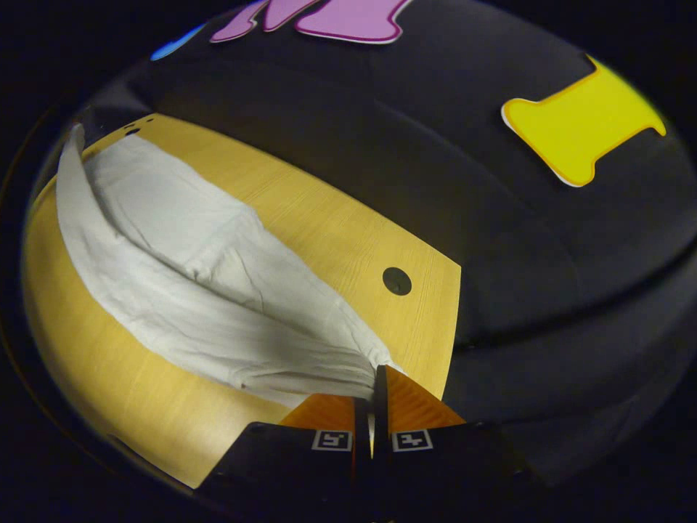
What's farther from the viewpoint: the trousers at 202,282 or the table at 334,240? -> table
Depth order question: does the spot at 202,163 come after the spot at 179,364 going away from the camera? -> yes
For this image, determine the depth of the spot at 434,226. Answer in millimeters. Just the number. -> 419
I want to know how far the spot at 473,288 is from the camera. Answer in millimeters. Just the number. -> 485
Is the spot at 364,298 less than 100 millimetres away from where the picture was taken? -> no
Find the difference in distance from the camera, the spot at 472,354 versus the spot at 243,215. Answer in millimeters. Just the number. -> 146
